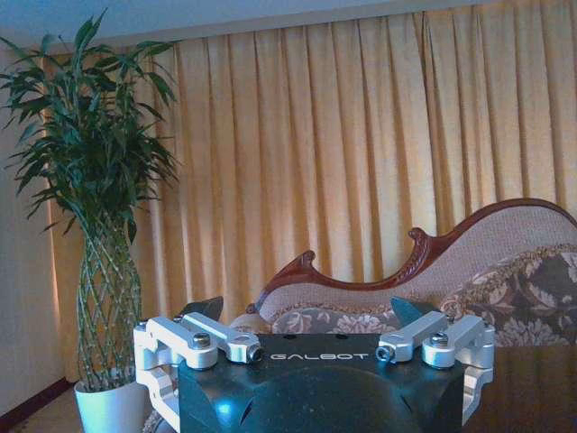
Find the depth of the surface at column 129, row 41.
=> 2297 mm
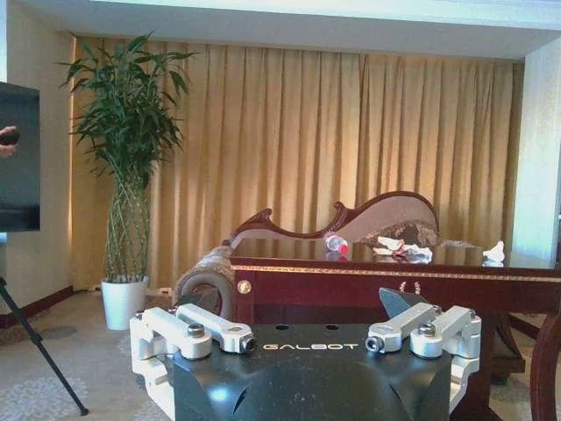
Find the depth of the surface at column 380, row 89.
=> 3228 mm
